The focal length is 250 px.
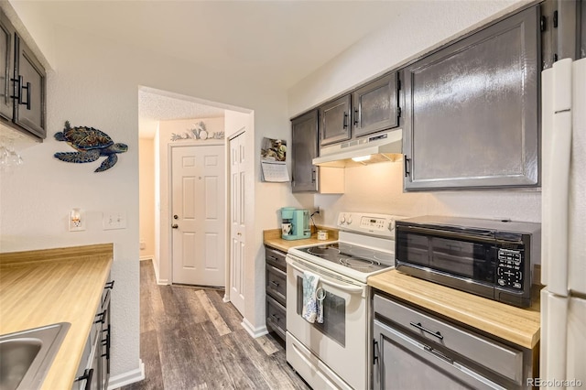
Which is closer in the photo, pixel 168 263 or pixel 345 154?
pixel 345 154

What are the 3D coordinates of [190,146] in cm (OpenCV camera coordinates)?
(-155, -73, 381)

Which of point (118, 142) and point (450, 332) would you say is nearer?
point (450, 332)

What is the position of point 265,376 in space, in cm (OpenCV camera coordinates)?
(-21, 138, 191)

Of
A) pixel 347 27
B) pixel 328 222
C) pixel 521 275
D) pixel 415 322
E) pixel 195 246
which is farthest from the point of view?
pixel 195 246

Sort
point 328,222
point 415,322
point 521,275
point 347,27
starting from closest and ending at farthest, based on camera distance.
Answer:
point 521,275 → point 415,322 → point 347,27 → point 328,222

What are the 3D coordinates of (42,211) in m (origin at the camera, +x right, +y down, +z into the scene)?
(-1.58, 0.10, 1.59)

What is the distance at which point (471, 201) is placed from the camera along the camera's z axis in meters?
1.51

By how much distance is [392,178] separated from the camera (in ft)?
6.50

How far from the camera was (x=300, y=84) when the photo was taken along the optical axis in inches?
96.6

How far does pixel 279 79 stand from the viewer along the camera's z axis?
95.2 inches

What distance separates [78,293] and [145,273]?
3.75m

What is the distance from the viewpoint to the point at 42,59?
1.50 metres

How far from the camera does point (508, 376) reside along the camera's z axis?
2.91 feet

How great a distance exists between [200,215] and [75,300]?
9.09ft

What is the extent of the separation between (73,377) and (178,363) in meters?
1.73

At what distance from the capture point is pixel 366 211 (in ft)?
7.20

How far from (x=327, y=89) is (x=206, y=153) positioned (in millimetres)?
2317

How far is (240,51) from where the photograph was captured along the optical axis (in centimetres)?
195

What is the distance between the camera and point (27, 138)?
1470 millimetres

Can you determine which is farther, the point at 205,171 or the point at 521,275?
the point at 205,171

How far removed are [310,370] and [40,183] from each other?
7.12 ft

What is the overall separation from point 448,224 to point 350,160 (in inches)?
38.9
